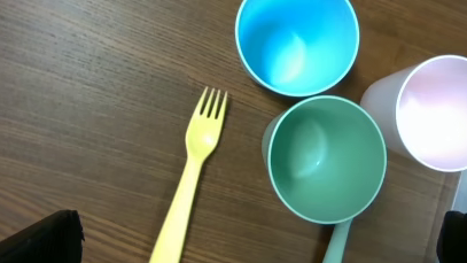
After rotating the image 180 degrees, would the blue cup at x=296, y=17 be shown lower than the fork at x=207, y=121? Yes
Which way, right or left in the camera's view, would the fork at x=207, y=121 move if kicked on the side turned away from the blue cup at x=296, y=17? Right
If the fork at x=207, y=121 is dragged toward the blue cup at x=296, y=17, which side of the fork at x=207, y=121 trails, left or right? Left
